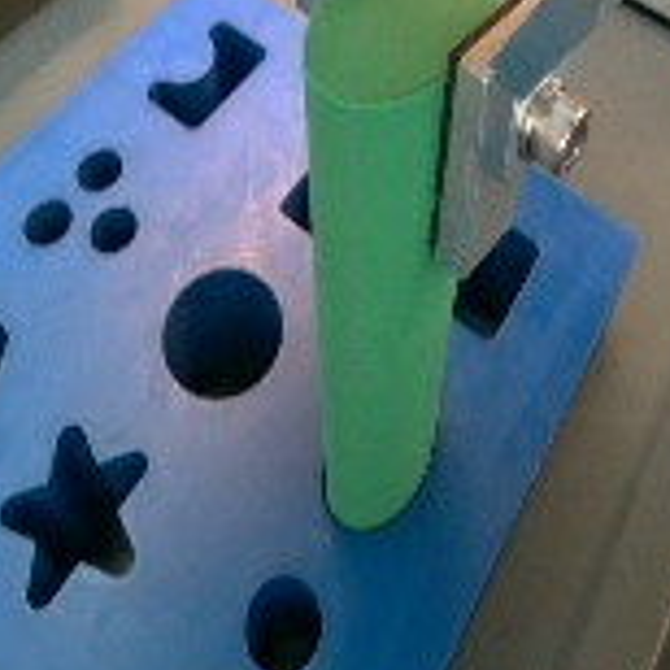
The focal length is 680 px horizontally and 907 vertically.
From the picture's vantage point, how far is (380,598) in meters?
0.208

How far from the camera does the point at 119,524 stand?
0.857ft

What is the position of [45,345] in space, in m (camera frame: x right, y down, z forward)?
(-0.103, 0.003, 0.246)

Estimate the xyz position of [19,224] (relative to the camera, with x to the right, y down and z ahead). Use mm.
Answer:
(-123, -33, 270)

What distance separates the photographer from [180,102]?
31.1 cm

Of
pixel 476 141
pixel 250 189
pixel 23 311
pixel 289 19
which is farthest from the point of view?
pixel 289 19

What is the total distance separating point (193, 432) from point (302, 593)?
0.178 ft

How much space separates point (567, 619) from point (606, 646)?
15 mm

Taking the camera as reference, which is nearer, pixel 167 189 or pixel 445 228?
pixel 445 228

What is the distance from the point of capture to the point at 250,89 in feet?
0.990

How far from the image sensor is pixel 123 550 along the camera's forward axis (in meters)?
0.262

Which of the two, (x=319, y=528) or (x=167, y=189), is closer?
(x=319, y=528)

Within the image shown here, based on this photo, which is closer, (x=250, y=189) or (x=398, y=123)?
(x=398, y=123)

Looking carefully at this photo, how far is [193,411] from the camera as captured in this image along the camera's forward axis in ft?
0.772

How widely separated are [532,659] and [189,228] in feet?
0.584

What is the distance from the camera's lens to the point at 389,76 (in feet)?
0.375

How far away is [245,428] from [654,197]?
0.769 ft

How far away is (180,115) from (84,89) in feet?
0.137

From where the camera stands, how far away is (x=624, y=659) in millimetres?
248

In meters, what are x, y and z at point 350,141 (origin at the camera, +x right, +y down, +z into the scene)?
(0.003, -0.026, 0.120)

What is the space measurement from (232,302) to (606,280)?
146 mm

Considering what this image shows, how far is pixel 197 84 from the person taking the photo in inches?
12.13

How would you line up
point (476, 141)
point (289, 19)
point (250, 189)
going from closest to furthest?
1. point (476, 141)
2. point (250, 189)
3. point (289, 19)
